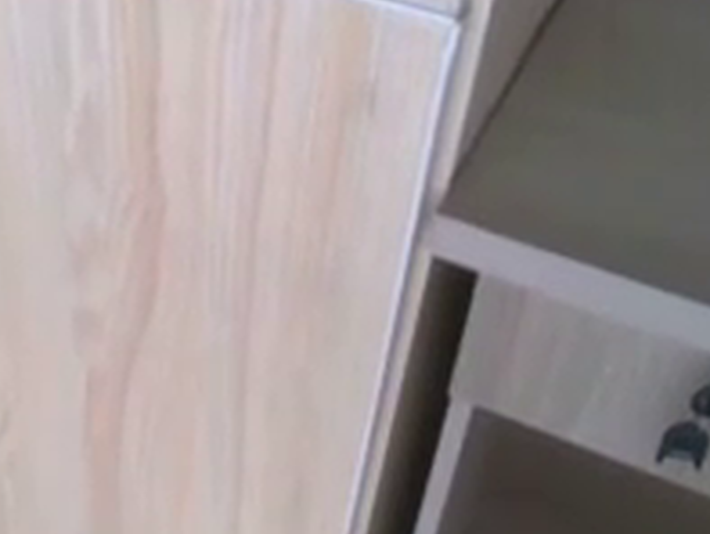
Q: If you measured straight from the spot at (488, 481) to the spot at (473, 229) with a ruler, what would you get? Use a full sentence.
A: In the real scene, the spot at (488, 481) and the spot at (473, 229) are separated by 57.7 centimeters, point to point.
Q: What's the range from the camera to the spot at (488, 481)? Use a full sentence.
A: Seen from the camera, the spot at (488, 481) lies at a depth of 113.6 centimeters.
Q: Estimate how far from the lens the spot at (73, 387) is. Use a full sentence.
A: The estimated depth of the spot at (73, 387) from the camera is 81.4 centimeters.
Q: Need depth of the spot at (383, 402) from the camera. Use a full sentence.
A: The spot at (383, 402) sits 71.5 centimeters from the camera.
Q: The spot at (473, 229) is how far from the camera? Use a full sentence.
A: Judging by eye, the spot at (473, 229) is 60.8 centimeters from the camera.
